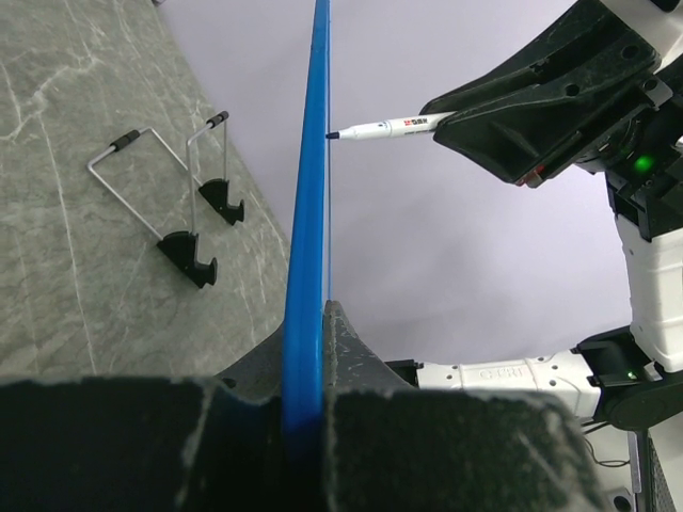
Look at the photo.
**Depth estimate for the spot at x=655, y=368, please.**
438 millimeters

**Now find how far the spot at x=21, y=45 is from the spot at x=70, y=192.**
172 millimeters

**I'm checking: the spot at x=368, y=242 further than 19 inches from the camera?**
Yes

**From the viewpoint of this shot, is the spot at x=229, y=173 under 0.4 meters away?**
No

